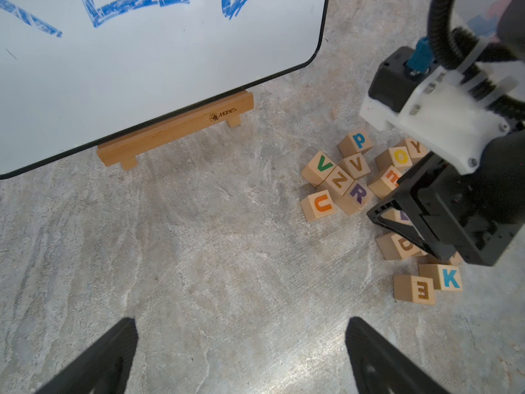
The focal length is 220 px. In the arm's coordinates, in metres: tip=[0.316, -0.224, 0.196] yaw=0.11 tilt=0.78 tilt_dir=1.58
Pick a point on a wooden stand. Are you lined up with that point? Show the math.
Wooden stand: at (176, 133)
Spot straight below the gripper: (227, 293)
Gap right in the image ≈ -0.066 m
Gap up in the image ≈ 0.170 m
Image right, in the arm's axes = (cos(yaw), sin(yaw)) = (cos(0.11), sin(0.11)) = (0.994, 0.110)
Image up, in the arm's axes = (-sin(yaw), cos(yaw)) = (-0.110, 0.994)
Move = gap right * image right + gap up * image up = -0.066 * (0.994, 0.110) + 0.170 * (-0.110, 0.994) = (-0.084, 0.162) m
New position = tip + move = (0.316, -0.224) + (-0.084, 0.162) = (0.232, -0.062) m
Length of the move = sqrt((-0.084)^2 + 0.162^2) = 0.182 m
Lined up (within 0.02 m)? 0.182 >= 0.02, so no
